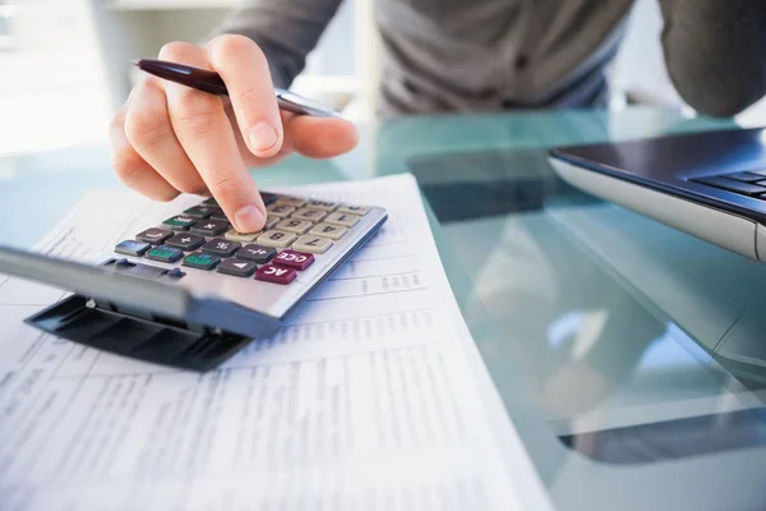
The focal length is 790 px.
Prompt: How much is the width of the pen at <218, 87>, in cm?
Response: 1.2cm

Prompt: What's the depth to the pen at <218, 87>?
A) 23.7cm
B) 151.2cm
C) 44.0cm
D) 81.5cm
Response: C) 44.0cm

